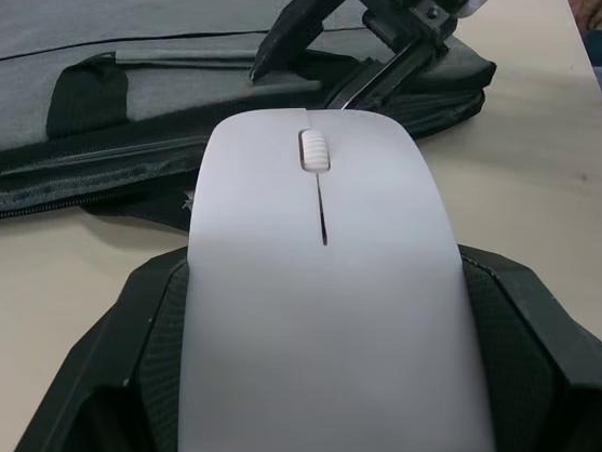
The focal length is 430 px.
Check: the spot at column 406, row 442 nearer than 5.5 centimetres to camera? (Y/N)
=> N
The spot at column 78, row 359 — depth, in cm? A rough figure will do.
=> 6 centimetres
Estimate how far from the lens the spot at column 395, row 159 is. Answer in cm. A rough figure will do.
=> 10 centimetres
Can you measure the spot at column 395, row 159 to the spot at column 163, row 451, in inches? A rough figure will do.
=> 3 inches
